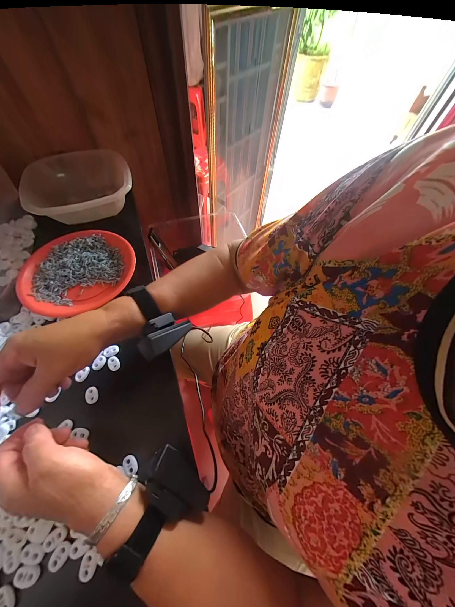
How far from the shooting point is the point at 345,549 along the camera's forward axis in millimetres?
147

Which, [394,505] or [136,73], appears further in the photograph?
[136,73]

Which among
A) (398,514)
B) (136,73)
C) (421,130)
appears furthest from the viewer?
(421,130)

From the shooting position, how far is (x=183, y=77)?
43.2 centimetres

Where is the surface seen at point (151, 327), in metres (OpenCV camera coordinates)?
(-0.094, 0.029, 0.264)

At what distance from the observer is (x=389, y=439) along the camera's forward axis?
146 millimetres

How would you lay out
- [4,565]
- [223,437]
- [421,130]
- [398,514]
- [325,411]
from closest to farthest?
[398,514], [325,411], [4,565], [223,437], [421,130]

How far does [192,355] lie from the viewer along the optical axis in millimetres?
610

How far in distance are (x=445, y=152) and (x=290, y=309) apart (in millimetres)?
154

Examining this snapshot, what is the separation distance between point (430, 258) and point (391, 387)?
0.09 meters

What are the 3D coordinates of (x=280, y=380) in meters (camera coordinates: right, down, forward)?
(0.053, 0.077, 0.214)

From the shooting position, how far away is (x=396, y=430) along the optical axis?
143 mm

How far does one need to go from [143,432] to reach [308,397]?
287mm

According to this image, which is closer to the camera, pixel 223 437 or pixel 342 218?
pixel 342 218

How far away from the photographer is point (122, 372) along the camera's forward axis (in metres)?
0.37

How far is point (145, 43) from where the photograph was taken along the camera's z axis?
449 millimetres

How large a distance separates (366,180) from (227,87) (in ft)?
1.79

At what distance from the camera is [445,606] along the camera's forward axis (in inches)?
4.26

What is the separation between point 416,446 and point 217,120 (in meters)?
0.71

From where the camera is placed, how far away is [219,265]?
0.32 metres

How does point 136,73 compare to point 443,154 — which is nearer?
point 443,154

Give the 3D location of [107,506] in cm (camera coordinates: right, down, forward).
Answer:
(-10.4, 17.7, 18.7)

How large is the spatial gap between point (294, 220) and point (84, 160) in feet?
1.82
